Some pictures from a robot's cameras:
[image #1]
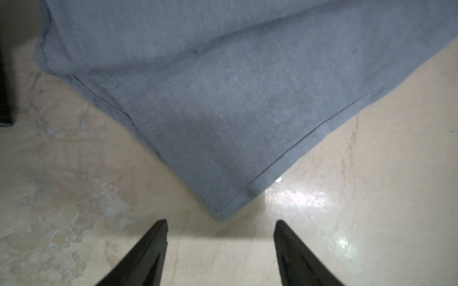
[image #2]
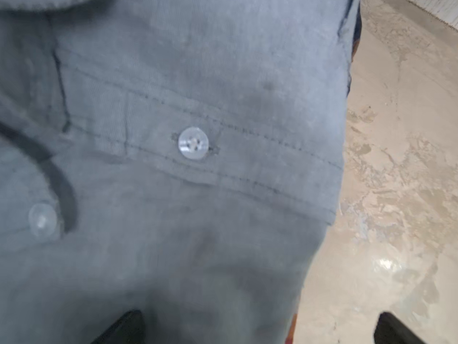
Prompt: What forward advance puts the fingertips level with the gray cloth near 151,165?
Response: ~0.034 meters.

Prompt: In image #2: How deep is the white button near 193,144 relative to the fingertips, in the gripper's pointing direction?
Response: ~0.041 meters.

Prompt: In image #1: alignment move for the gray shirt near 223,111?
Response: Right 0.003 meters, up 0.058 meters.

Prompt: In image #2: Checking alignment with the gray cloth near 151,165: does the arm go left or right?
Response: Left.

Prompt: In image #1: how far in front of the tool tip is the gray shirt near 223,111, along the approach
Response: ~0.030 meters.

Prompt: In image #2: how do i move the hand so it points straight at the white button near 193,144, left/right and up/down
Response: Left 0.027 meters, up 0.056 meters.

